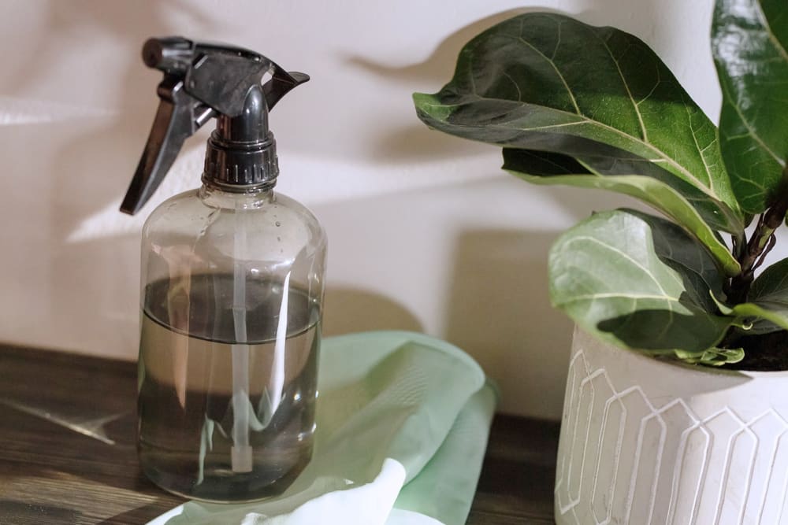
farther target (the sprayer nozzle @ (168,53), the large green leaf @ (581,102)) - the large green leaf
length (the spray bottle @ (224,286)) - 9 inches
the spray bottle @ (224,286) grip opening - 4 inches
